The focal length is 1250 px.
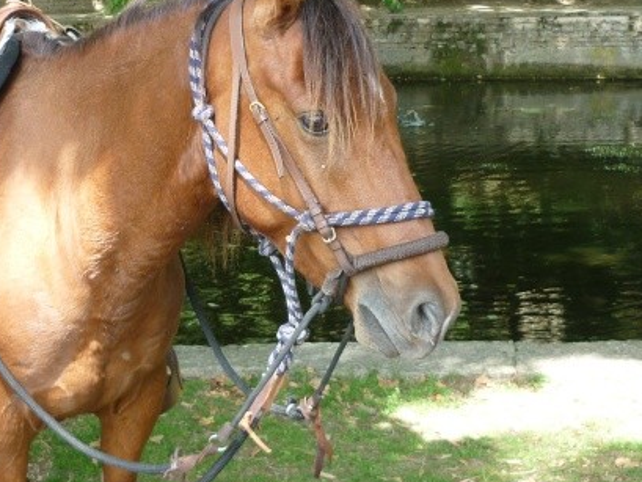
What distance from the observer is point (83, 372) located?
10.9ft

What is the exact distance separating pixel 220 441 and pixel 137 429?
0.68 metres

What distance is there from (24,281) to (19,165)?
0.32 m

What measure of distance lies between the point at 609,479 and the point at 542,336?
384 cm

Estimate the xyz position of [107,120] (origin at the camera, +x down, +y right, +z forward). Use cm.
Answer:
(-30, -54, 312)

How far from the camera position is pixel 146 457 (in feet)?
18.2

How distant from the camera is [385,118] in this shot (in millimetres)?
2663

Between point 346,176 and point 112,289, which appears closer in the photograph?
point 346,176

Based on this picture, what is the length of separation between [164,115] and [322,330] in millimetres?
6178

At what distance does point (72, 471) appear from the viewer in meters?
5.30

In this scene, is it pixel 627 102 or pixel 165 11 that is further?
pixel 627 102

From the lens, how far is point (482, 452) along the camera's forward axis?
5456mm

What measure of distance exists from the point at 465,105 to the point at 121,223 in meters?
15.7

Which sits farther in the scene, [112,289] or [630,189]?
[630,189]

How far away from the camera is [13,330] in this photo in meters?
3.26

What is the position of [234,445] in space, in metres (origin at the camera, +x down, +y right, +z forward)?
(0.52, -0.22, 3.19)

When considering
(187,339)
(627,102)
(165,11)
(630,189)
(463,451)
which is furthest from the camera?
(627,102)

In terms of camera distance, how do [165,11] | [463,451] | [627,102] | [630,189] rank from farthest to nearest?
[627,102], [630,189], [463,451], [165,11]

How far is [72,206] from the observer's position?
10.4 feet

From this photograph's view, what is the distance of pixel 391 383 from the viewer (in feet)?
20.3

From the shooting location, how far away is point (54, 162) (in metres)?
3.23

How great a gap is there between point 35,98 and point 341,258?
1.21m

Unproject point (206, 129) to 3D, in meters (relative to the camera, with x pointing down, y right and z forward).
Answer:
(-0.25, -0.26, 2.78)
